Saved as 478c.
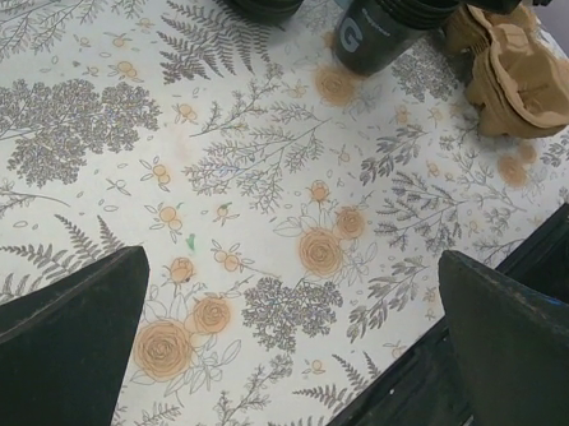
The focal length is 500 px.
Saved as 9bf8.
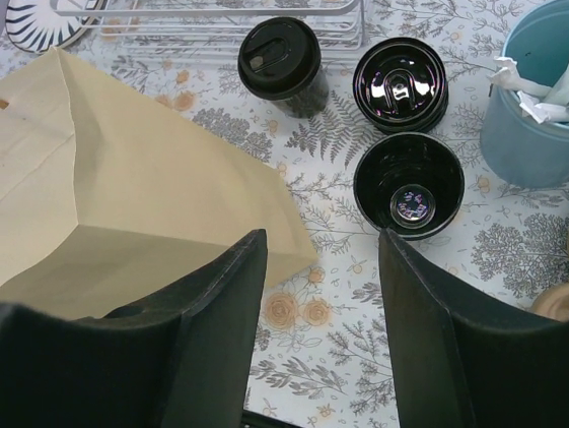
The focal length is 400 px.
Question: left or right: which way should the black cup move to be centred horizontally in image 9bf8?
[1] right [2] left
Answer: [2] left

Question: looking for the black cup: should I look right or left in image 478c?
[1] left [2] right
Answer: [2] right

